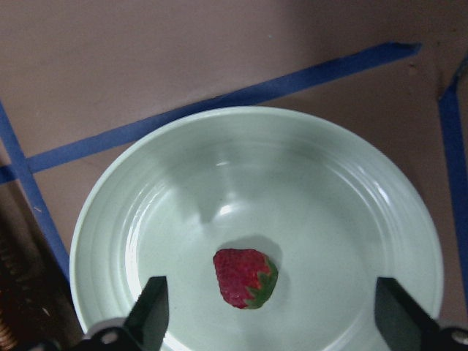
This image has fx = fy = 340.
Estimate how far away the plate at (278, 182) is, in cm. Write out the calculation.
Physical span ≈ 18.5 cm
Edge pixels: (75, 228), (433, 228)
Apparent span = 433 - 75 = 358 px
Depth = focal length · physical span / apparent span = 340 · 18.5 / 358 = 17.6 cm
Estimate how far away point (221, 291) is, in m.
0.197
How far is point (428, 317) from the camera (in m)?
0.104
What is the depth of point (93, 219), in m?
0.183
